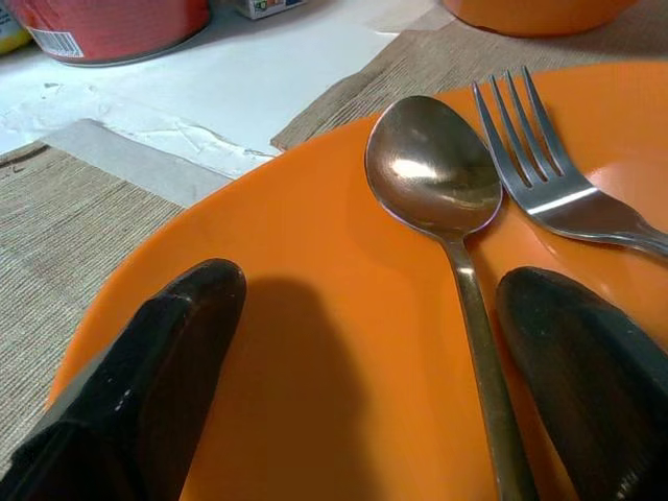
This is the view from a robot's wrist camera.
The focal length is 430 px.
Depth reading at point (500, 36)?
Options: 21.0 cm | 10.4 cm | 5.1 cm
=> 21.0 cm
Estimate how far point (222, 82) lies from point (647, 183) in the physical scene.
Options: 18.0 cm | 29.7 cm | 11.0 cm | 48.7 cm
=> 18.0 cm
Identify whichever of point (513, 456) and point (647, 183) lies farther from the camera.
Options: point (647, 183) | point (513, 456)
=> point (647, 183)
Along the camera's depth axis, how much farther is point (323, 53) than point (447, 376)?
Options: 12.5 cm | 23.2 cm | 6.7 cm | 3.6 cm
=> 12.5 cm
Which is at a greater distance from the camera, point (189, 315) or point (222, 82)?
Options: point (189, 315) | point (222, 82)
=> point (222, 82)
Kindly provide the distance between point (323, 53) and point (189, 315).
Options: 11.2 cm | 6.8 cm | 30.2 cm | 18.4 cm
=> 18.4 cm
